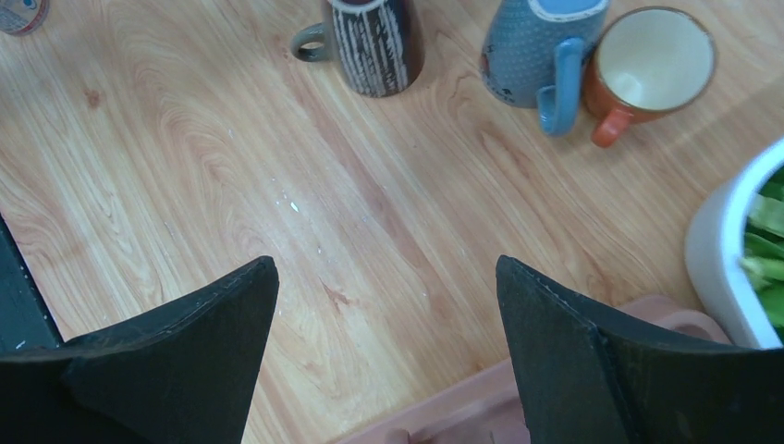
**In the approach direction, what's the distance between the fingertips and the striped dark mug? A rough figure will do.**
15 cm

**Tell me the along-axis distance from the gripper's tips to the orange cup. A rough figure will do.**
13 cm

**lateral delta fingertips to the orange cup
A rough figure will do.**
right 16 cm

